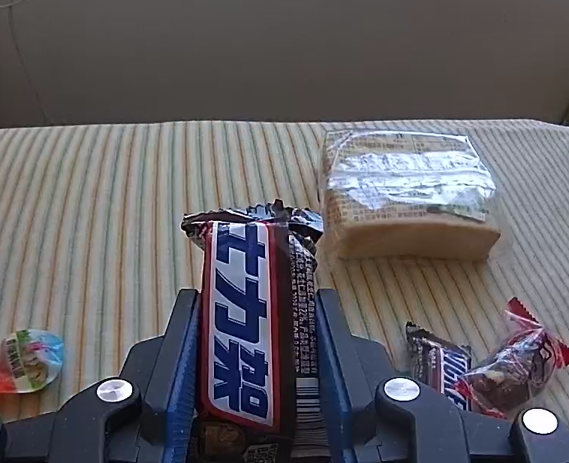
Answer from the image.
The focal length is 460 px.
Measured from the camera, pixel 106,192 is 0.271 meters away.
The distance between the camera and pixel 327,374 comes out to 0.096 meters.
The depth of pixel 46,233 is 0.241 meters.
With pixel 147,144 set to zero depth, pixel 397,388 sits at -0.225 meters.
